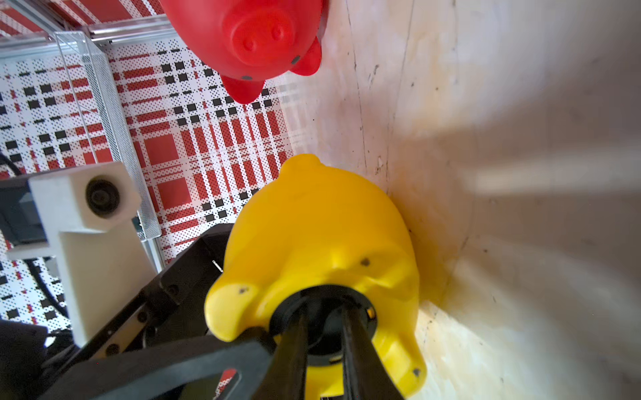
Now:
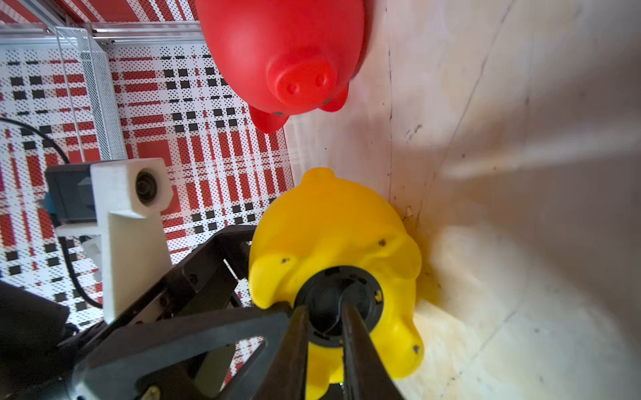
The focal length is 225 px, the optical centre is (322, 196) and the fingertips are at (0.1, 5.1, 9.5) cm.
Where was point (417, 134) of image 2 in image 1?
[376, 75]
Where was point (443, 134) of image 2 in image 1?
[395, 67]
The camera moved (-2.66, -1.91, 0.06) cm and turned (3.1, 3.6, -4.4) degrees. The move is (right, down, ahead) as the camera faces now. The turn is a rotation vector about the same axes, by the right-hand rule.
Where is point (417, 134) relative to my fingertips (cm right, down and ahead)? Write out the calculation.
Same point in image 1: (376, 75)
Lens distortion: small
Corrected for the turn = (376, 75) rotated by (-3.1, -3.6, 4.4) degrees = (368, 96)
Disparity in x = 368 - 417 = -49 px
Pixels from centre = 368 - 322 = 46 px
Depth = (focal length × move right - pixels from centre × move ahead) / disparity = (225 × (-2.66) - 46 × 0.06) / (-49) = (-598.5 - 2.76) / (-49) = -601.26 / (-49) = 12.3 cm
Right of the camera ≈ 5.2 cm
Down from the camera ≈ -3.2 cm
Offset = (right, down, depth) - fingertips = (5.2, -3.2, 12.3) - (0.1, 5.1, 9.5) = (5.1, -8.3, 2.8) cm
Between the fingers? no
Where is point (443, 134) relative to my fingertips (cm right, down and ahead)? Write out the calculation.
Same point in image 1: (395, 67)
Lens distortion: small
Corrected for the turn = (395, 67) rotated by (-3.1, -3.6, 4.4) degrees = (387, 90)
Disparity in x = 387 - 443 = -56 px
Pixels from centre = 387 - 322 = 65 px
Depth = (focal length × move right - pixels from centre × move ahead) / disparity = (225 × (-2.66) - 65 × 0.06) / (-56) = (-598.5 - 3.9) / (-56) = -602.4 / (-56) = 10.8 cm
Right of the camera ≈ 5.8 cm
Down from the camera ≈ -2.8 cm
Offset = (right, down, depth) - fingertips = (5.8, -2.8, 10.8) - (0.1, 5.1, 9.5) = (5.7, -7.9, 1.3) cm
Between the fingers? no
